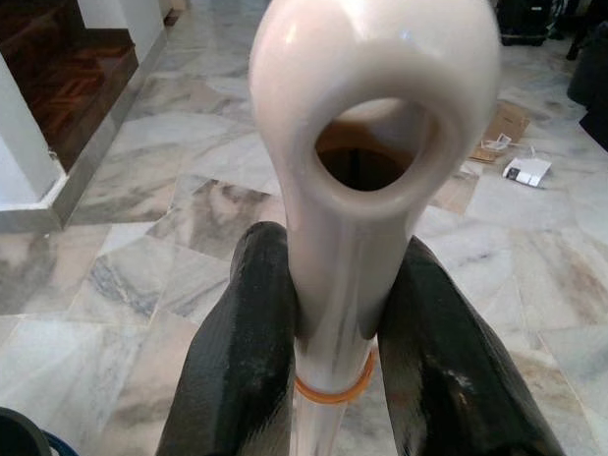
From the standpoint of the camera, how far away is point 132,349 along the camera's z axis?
2.945 feet

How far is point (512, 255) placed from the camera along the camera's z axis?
1.091 metres

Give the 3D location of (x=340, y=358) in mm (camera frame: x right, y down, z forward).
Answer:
(9, 30, 94)

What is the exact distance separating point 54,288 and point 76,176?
0.407 metres

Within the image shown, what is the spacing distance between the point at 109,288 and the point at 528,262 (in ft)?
3.606

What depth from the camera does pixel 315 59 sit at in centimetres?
8.0

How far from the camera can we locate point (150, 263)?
1.074 m

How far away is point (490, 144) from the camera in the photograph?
57.63 inches

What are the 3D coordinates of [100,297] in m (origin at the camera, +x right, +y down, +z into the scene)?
(-0.506, 0.173, 0.999)

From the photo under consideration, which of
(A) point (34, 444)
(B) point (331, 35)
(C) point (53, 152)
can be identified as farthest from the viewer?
(C) point (53, 152)

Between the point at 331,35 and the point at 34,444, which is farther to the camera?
the point at 34,444

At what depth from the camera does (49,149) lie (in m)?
1.157

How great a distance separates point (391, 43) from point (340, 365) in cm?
7.1

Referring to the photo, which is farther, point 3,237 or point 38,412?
point 3,237

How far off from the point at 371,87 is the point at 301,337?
0.055 metres

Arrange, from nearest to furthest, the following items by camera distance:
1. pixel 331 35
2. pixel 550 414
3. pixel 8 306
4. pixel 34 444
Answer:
pixel 331 35 < pixel 34 444 < pixel 550 414 < pixel 8 306

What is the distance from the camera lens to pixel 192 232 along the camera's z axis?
3.806 feet

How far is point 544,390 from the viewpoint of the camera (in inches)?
32.71

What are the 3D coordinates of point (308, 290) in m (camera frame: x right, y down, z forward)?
(0.001, 0.012, 0.075)

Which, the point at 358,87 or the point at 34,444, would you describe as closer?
the point at 358,87

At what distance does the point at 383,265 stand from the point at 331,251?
1.0 centimetres

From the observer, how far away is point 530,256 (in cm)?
108.8
